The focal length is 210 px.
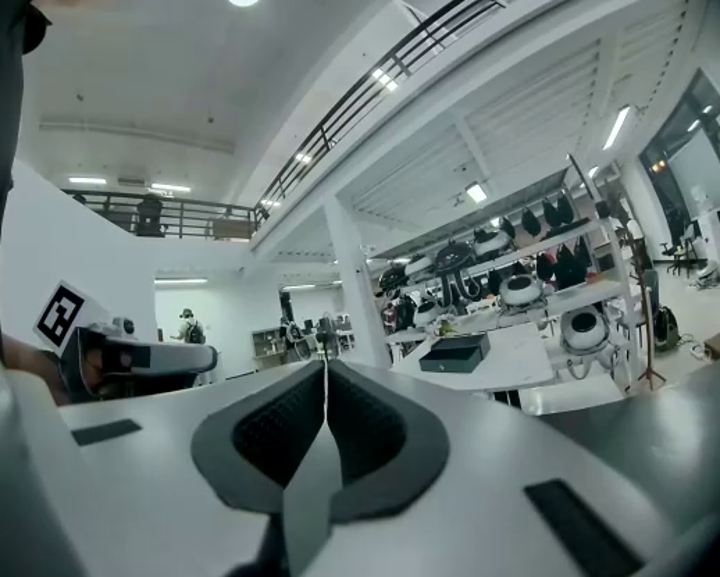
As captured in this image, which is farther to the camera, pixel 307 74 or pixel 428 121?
pixel 307 74

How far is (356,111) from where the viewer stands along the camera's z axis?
1.943 m

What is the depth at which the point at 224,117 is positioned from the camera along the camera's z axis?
2853 mm

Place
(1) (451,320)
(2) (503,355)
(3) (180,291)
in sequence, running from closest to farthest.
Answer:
(2) (503,355), (1) (451,320), (3) (180,291)

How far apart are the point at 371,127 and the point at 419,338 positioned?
1.888m

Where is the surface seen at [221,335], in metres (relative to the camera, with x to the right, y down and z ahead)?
(-2.877, 1.063, 3.843)

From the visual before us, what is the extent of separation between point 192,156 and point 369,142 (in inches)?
186.53

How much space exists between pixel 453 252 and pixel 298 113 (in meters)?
3.851

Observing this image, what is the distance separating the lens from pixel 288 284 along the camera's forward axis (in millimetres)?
4995

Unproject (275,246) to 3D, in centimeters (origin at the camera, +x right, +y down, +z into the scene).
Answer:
(-132.8, -65.5, 311.0)

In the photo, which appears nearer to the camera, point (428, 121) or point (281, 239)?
point (428, 121)

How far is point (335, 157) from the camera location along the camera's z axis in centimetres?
188.3

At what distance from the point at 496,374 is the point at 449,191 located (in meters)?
3.179

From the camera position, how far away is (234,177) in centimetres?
454.1

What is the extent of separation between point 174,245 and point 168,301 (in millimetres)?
1389

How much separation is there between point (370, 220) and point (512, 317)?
257.8 cm

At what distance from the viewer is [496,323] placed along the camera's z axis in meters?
1.350

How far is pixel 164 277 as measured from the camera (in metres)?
3.230

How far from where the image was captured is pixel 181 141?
2.953 m

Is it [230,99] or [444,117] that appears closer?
[444,117]

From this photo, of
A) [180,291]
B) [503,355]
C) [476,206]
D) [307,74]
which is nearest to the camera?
[503,355]

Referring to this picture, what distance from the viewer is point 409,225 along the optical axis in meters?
4.125

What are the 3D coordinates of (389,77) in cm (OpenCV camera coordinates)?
(41.5, -226.5, 166.0)
